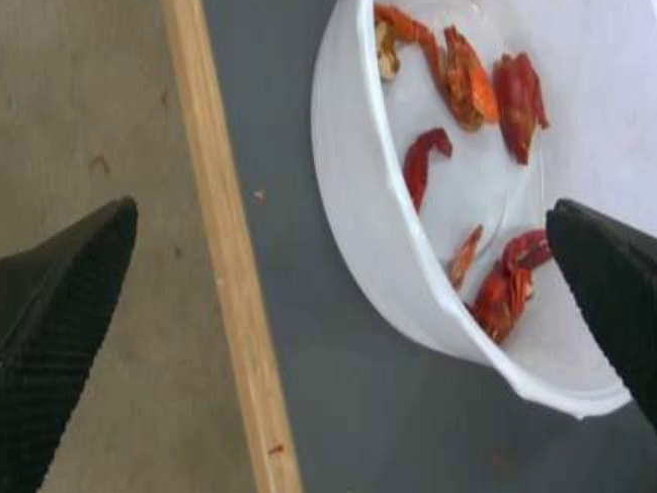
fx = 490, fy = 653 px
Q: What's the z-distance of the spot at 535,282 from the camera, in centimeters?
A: about 33.1 centimeters
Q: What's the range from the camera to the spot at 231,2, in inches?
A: about 10.6 inches
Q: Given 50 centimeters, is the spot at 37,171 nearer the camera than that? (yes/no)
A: no
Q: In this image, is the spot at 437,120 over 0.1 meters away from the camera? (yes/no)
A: yes
